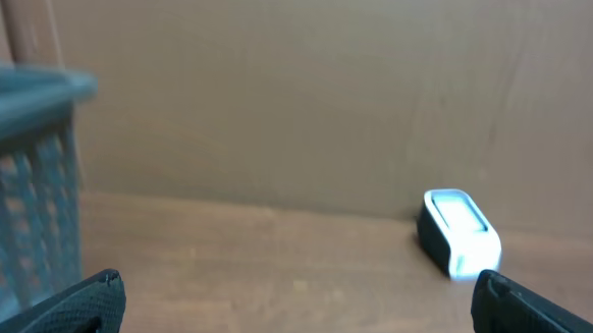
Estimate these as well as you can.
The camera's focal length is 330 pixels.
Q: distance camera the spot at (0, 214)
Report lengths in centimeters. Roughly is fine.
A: 21 cm.
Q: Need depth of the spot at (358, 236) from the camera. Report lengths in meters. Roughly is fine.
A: 0.59 m.
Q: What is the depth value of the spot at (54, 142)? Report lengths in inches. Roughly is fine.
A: 10 in.
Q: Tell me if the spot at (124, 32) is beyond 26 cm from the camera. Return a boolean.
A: True
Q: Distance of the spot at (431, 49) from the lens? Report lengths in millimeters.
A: 549 mm.
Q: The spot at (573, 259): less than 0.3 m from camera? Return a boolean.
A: False
